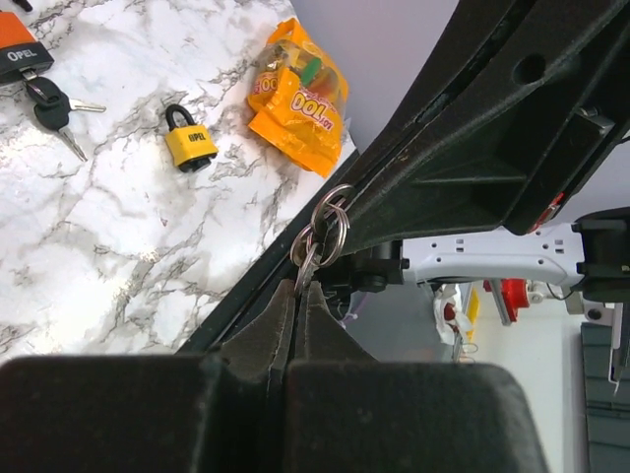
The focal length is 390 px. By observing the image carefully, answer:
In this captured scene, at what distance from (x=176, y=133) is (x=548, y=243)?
1.375 feet

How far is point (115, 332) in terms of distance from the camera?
1.118 ft

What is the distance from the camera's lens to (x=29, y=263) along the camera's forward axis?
0.296 meters

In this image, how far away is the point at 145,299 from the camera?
36.6 centimetres

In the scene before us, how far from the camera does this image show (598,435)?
191.2 centimetres

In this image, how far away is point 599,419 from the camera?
1.962 m

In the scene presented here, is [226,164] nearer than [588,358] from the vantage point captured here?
Yes

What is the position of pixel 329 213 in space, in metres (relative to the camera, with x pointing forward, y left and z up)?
(0.124, -0.004, 0.009)

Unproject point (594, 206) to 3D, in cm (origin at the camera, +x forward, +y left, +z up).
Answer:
(65.5, -47.4, 6.0)

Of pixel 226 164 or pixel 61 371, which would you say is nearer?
pixel 61 371

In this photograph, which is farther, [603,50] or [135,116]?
[135,116]

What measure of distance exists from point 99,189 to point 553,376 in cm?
263.8

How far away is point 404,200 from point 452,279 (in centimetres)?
41.5

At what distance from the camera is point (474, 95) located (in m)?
0.117

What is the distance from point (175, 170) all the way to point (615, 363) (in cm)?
70.3

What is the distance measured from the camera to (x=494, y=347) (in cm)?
257.6

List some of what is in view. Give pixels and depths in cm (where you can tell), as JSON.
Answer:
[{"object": "key ring", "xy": [330, 222]}, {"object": "orange fob", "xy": [30, 65], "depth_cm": 29.3}]

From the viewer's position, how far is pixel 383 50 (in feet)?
2.102
